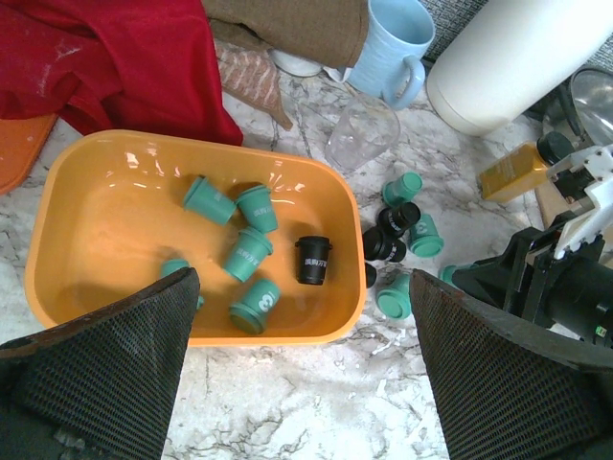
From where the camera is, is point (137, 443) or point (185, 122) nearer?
point (137, 443)

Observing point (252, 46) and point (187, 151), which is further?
point (252, 46)

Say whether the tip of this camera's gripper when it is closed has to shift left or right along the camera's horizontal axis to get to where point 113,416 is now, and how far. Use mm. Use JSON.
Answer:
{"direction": "left", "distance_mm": 38}

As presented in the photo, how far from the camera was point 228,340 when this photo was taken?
0.26 metres

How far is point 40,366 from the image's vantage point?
0.203 feet

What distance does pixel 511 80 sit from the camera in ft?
1.45

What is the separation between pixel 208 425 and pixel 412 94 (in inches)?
15.56

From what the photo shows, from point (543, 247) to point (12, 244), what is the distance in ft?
1.35

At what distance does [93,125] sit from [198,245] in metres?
0.14

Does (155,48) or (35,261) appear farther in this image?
(155,48)

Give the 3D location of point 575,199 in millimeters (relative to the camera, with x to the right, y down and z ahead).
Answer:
(194, -23, 267)

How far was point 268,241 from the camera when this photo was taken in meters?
0.33

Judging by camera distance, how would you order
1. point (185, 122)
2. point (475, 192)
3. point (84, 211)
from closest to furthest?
1. point (84, 211)
2. point (185, 122)
3. point (475, 192)

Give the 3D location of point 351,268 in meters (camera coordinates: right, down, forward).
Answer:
(0.039, 0.033, 0.330)

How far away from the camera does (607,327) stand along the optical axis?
256mm

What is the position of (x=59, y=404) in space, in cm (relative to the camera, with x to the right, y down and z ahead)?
(-4.4, 3.1, 6.7)

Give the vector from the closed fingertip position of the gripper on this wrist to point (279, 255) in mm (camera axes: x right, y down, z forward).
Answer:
(-20, 5, 215)

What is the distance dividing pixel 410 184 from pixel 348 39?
16.8 cm

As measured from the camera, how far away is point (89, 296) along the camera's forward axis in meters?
0.30

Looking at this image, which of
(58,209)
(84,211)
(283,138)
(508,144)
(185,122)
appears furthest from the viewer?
(508,144)

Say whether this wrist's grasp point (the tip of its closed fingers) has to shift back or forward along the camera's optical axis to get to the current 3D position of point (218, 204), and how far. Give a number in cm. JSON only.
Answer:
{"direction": "forward", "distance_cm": 18.4}

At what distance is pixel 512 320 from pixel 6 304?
1.098ft

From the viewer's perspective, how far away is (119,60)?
0.30 meters

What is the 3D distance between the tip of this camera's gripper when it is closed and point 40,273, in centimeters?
19.3

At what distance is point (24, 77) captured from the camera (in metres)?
0.26

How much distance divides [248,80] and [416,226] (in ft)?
0.80

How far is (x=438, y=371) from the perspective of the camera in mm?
119
